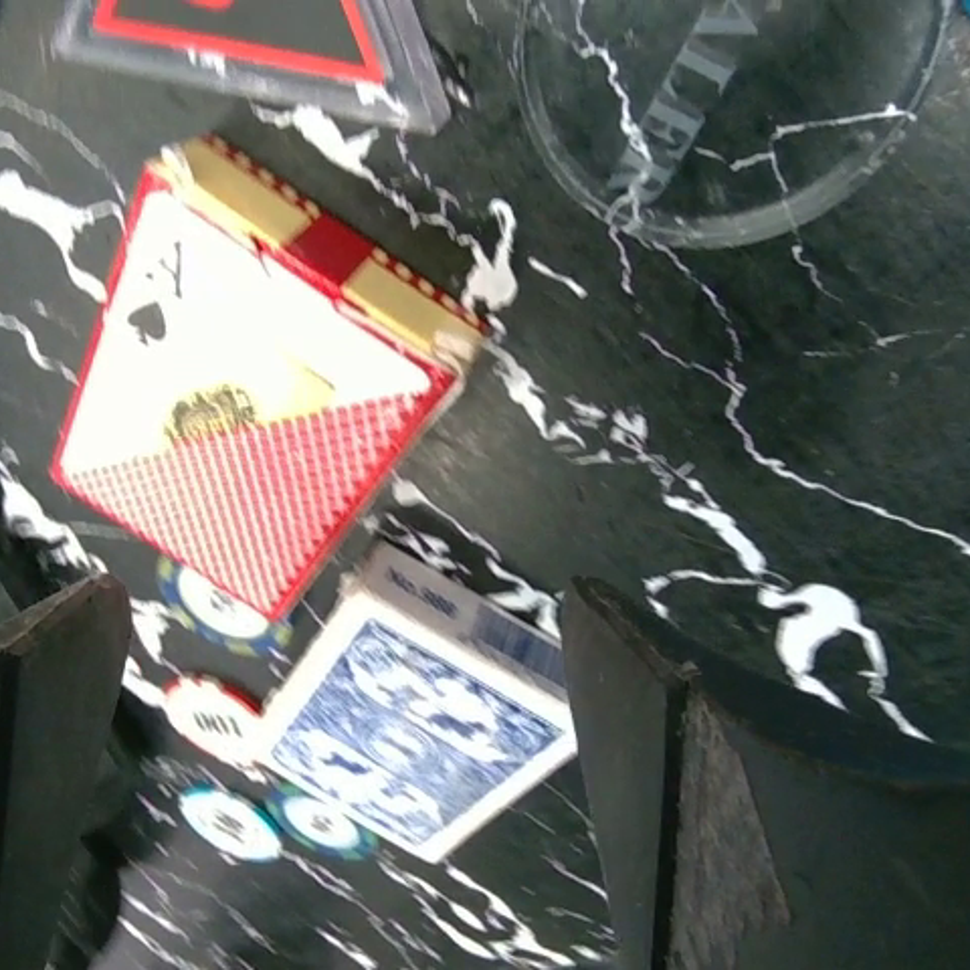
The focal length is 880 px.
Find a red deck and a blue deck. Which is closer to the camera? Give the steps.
Red deck: at (245, 433), depth: about 17.9 cm
Blue deck: at (419, 708), depth: about 21.8 cm
Comparison: 17.9 < 21.8
Answer: red deck
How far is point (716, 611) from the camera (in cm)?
19.2
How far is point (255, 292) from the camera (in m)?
0.158
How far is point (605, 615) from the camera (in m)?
0.121
